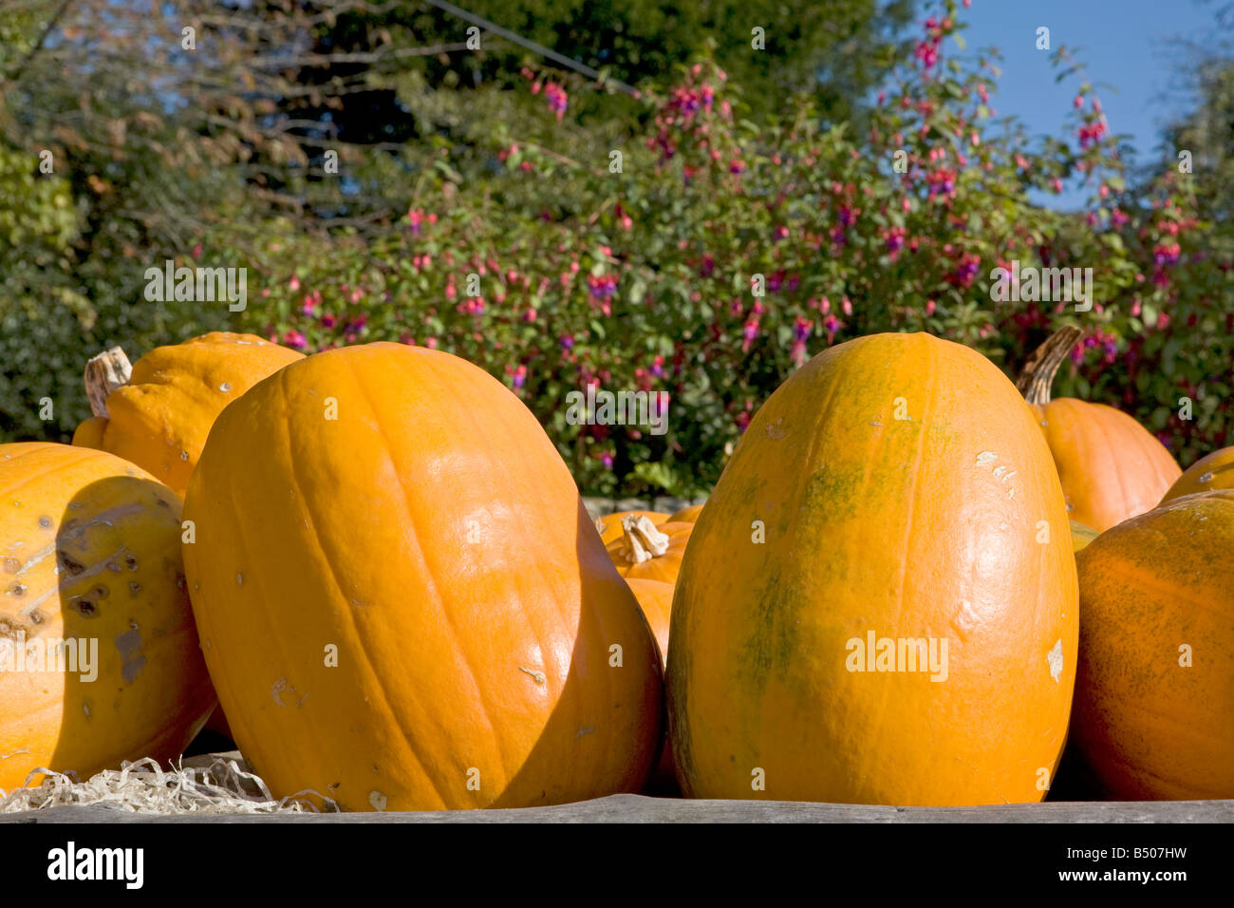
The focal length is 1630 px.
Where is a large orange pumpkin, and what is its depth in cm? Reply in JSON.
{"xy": [415, 592], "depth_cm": 94.2}
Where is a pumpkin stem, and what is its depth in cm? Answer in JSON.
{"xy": [1045, 365], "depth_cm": 158.2}
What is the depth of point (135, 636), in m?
1.020
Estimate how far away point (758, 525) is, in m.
0.939
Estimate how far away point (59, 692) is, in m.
0.989
